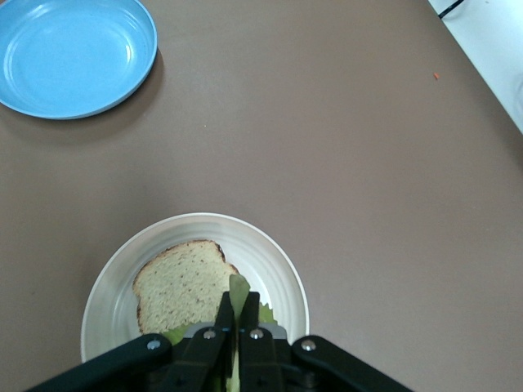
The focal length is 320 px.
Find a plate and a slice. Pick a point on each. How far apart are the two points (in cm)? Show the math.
Plate: pixel (109, 324), depth ≈ 28.3 cm
Slice: pixel (178, 287), depth ≈ 29.6 cm
Offset across the image ≈ 6.6 cm
Depth offset = 29.6 − 28.3 = 1.3 cm
Distance = √(offset across the image² + depth offset²) = √(6.6² + 1.3²) = 6.7 cm
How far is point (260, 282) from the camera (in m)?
0.308
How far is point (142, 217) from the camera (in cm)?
33.2
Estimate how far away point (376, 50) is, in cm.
43.2
